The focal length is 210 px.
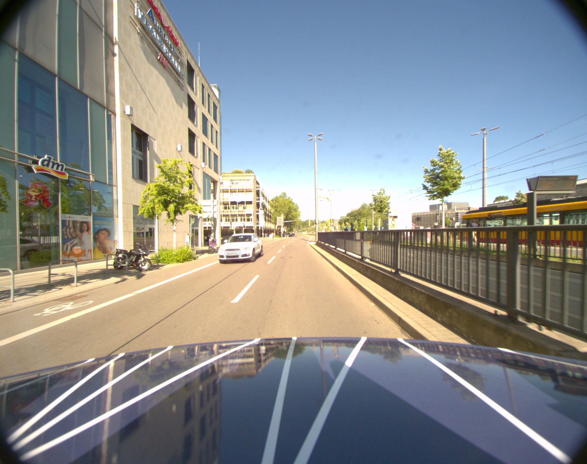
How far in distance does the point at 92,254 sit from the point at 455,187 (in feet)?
69.9

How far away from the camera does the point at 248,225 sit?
67.8 metres

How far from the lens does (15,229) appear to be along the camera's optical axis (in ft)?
26.9

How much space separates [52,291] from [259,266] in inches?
280

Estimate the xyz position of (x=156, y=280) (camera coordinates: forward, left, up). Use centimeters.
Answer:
(817, 548, -184)

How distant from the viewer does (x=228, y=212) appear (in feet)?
220

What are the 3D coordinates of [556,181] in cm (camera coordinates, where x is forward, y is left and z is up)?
(889, -1128, 229)

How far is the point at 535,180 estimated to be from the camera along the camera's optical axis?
355 inches

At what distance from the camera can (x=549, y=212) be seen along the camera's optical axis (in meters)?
14.1

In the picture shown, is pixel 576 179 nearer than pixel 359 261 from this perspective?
No

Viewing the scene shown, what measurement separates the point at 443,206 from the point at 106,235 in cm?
2052

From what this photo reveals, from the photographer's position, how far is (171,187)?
13.1m

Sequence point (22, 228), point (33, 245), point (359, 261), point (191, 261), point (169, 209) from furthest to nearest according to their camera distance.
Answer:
1. point (33, 245)
2. point (191, 261)
3. point (169, 209)
4. point (22, 228)
5. point (359, 261)

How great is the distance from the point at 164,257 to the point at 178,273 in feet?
10.8

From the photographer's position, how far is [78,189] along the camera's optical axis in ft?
43.1

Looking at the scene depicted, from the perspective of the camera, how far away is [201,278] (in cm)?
822

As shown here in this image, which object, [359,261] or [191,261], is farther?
[191,261]

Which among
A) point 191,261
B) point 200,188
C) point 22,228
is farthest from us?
point 200,188

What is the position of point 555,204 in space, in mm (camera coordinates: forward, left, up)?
(13940, -17641, 2018)

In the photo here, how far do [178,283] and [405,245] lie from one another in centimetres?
733

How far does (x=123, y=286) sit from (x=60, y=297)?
153 centimetres

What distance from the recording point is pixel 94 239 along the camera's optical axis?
1140 centimetres

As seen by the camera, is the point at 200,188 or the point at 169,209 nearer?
the point at 169,209
